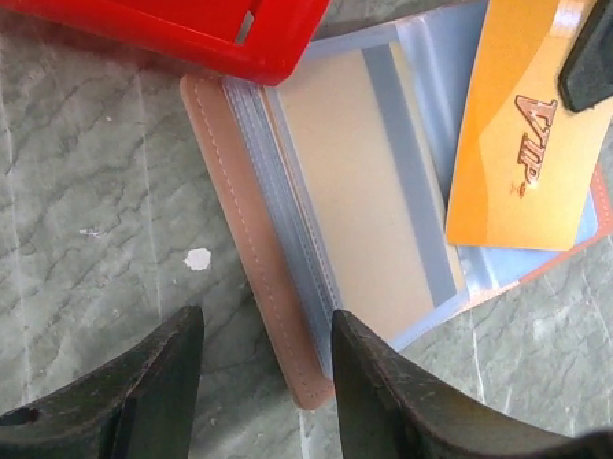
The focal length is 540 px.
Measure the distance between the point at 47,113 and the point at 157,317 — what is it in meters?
0.061

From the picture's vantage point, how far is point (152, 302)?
0.484 feet

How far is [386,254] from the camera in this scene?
6.52 inches

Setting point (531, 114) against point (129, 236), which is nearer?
point (129, 236)

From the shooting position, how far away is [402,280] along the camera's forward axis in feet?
0.556

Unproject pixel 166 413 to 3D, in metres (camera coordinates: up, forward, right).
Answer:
(-0.036, 0.101, -0.027)

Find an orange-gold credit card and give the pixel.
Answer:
(525, 128)

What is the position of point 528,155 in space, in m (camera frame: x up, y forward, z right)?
(0.024, 0.184, 0.074)

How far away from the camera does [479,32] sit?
19.1cm

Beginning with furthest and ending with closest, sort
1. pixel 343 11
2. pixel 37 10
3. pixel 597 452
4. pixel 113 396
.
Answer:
pixel 343 11
pixel 37 10
pixel 113 396
pixel 597 452

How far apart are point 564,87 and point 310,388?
4.90 inches

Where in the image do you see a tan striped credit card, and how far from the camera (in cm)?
(369,184), 16.4 cm

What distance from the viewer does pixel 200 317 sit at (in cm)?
14.0

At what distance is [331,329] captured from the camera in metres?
0.156

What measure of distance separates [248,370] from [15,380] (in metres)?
0.064

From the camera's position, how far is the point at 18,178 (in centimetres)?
13.2

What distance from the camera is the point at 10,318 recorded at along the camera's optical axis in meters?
0.130

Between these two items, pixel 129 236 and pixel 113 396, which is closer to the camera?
pixel 113 396

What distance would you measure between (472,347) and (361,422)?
0.110 m
